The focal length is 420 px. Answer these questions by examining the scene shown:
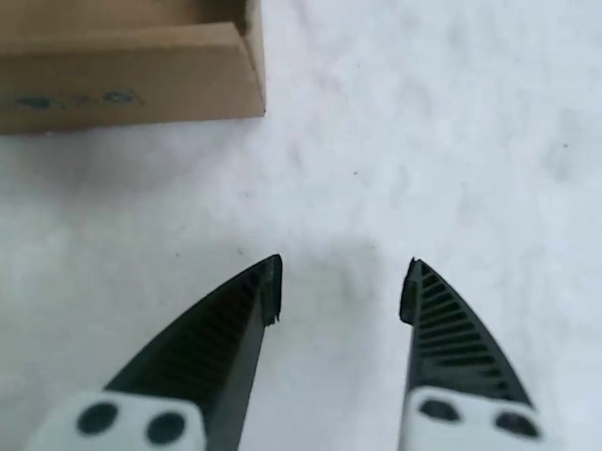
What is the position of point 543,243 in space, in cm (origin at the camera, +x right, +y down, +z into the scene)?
(9.5, 0.7, 17.3)

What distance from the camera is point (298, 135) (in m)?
0.18

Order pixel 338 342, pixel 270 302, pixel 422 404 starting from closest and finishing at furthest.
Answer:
pixel 422 404
pixel 270 302
pixel 338 342

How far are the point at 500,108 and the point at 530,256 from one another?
0.06 m

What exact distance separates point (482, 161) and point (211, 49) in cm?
12.0

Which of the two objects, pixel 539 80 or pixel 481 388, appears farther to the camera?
pixel 539 80

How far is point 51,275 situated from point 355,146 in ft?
0.44

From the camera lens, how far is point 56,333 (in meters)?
0.17

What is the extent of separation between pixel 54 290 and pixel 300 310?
97 millimetres

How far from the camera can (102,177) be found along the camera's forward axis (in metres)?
0.17

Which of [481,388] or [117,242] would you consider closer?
[481,388]

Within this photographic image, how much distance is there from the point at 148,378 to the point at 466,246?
0.13 m

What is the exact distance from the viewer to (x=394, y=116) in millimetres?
181

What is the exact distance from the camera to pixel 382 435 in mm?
165

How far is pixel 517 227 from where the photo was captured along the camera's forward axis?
17.4 centimetres

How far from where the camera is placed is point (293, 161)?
6.96 inches

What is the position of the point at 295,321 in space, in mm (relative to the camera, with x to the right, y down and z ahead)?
(-6, 38, 169)

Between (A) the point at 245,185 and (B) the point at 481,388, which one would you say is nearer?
(B) the point at 481,388

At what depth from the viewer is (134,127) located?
0.17 metres

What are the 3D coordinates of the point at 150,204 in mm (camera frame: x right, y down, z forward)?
(-64, -9, 173)

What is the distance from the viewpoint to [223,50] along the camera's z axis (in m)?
0.11

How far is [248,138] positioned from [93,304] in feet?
0.30

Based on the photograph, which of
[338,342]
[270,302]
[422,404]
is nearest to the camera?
[422,404]
